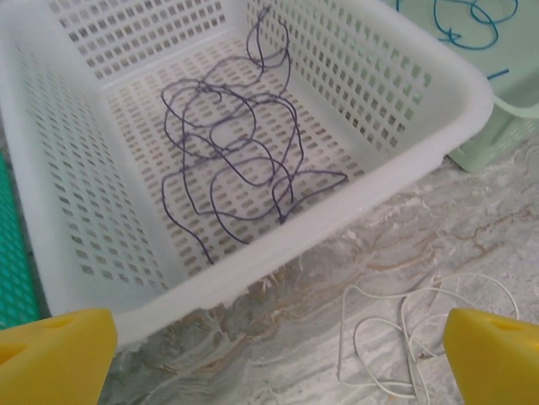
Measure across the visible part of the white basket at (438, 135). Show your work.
True size ≈ 22.9 cm
Edge pixels: (16, 173), (427, 173)
Apparent size = 427 - 16 = 411 px
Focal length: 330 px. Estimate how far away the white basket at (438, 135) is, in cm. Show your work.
Distance from the camera = focal length · true size / apparent size = 330 · 22.9 / 411 = 18.4 cm
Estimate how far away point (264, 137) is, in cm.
31.3
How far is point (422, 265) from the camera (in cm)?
24.7
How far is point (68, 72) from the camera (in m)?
0.338
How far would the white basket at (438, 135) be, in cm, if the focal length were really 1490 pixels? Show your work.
Distance from the camera = focal length · true size / apparent size = 1490 · 22.9 / 411 = 83.0 cm
